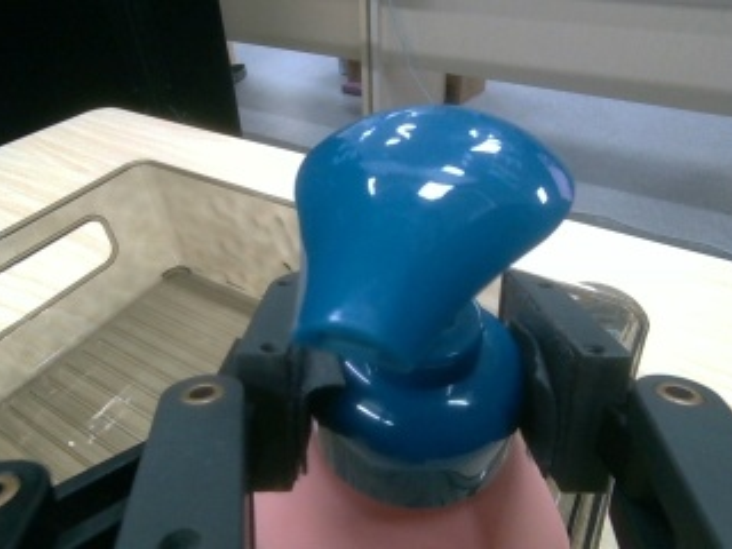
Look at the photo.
Can you tell how far the bare bin floor located at column 110, row 369 is from the camera in inches? Answer: 10.1 inches
Can you tell how far the spot at column 78, row 346 is from the camera in inches? Answer: 10.6 inches
Can you tell how far the spot at column 655, row 170 is from the camera in inches? Answer: 64.3 inches
Can you tell how far the spot at column 316, row 108 is from the camera in inches? Answer: 85.7 inches
Can you tell how far the spot at column 255, row 117 is from the camera in inches? Answer: 84.3 inches
